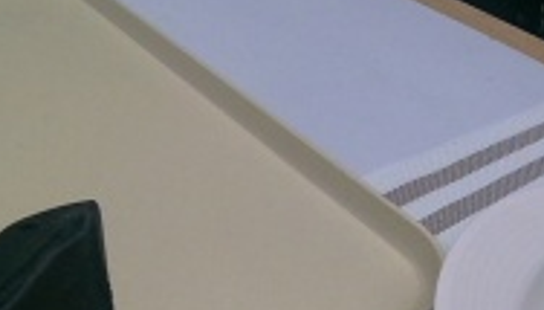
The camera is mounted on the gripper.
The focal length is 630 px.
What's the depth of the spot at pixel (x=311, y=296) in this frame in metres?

0.235 m

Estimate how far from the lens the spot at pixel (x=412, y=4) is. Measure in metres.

0.526 m

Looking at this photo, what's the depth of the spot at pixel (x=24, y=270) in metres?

0.071 m

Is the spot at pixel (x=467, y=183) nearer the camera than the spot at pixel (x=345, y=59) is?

Yep

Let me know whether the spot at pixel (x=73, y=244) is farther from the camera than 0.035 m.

Yep

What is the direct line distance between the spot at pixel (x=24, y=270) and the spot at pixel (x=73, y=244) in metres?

0.009 m

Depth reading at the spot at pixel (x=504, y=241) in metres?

0.226 m

